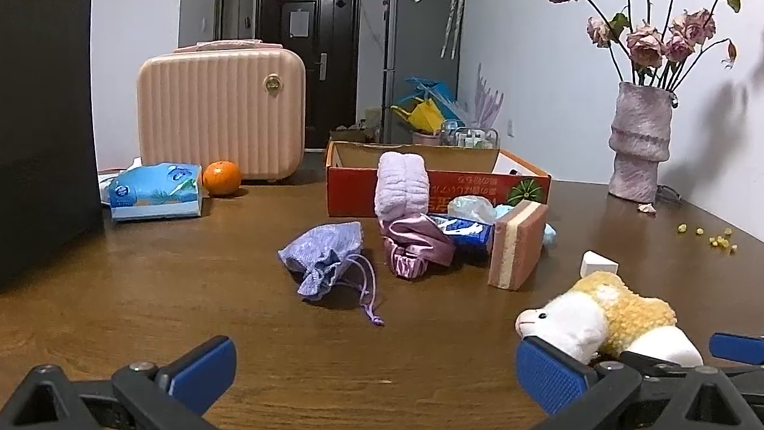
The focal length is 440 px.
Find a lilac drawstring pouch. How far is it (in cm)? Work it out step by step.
Location: (322, 253)
Opposite edges: (298, 291), (372, 269)
Size in pixels = sqrt((372 - 298)^2 + (291 - 269)^2) = 77 px
True size: about 7.0 cm
Depth = focal length * true size / size in pixels = 440 * 7.0 / 77 = 40.0 cm
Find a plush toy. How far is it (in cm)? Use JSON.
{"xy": [600, 317], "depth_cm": 29.5}
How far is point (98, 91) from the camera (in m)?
2.551
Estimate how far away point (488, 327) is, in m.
0.365
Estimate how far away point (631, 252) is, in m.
0.538
